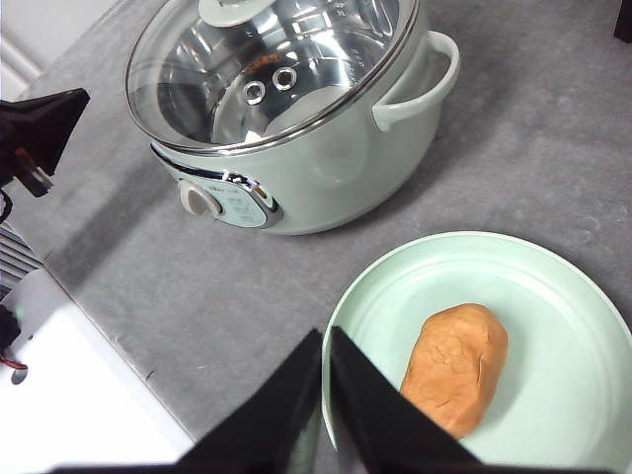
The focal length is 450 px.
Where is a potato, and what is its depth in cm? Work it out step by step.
Location: (455, 367)
Opposite edges: (412, 351), (498, 382)
Size in pixels = √((498 - 412)² + (382 - 351)²) = 91 px
Real size ≈ 5.5 cm
Depth = focal length × real size / size in pixels = 450 × 5.5 / 91 = 27.2 cm
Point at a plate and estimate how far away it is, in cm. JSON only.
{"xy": [583, 296], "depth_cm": 29.6}
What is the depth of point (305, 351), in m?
0.110
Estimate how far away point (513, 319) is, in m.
0.317
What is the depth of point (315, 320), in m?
0.369
